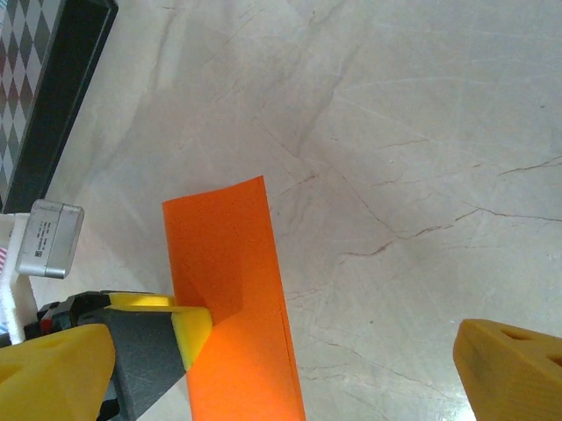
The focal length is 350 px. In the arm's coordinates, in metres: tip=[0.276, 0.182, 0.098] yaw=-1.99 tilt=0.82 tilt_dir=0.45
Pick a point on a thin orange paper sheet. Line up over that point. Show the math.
Thin orange paper sheet: pixel (242, 377)
Where the gripper would land: (401, 289)
Offset right in the image ≈ -0.107 m
Offset up in the image ≈ -0.071 m
Image right, in the arm's axes = (cos(yaw), sin(yaw)) = (cos(-1.99), sin(-1.99)) = (-0.407, -0.913)
Image up, in the arm's axes = (-sin(yaw), cos(yaw)) = (0.913, -0.407)
Move = offset right * image right + offset up * image up = -0.107 * (-0.407, -0.913) + (-0.071) * (0.913, -0.407) = (-0.021, 0.127) m
Target = tip + move = (0.276, 0.182) + (-0.021, 0.127) = (0.255, 0.309) m
Length of the move = sqrt((-0.021)^2 + 0.127^2) = 0.129 m
Lined up before moving (within 0.02 m)? 0.129 >= 0.02, so no
